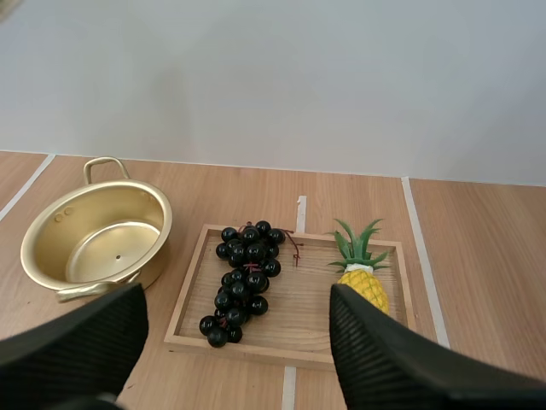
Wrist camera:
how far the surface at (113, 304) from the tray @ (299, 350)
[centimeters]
29.1 centimeters
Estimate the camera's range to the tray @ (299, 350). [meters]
0.349 meters
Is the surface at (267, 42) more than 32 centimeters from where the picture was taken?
yes
